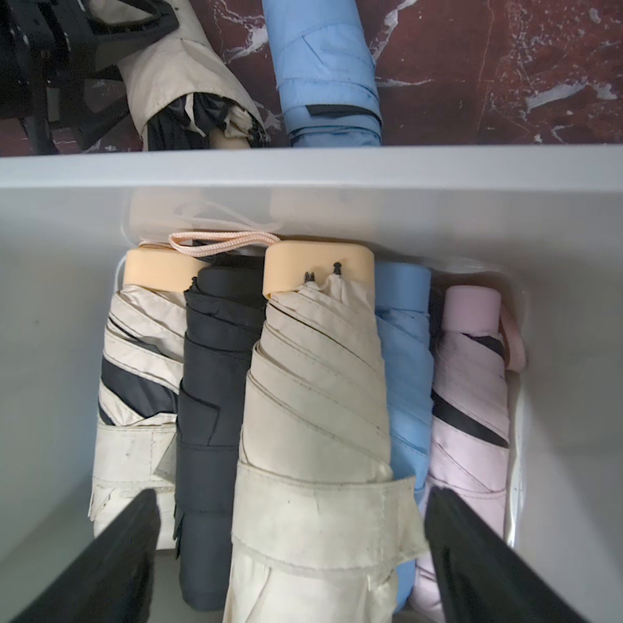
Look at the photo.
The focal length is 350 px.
The distance from the camera to the strap seen at (318, 517) is five inches.
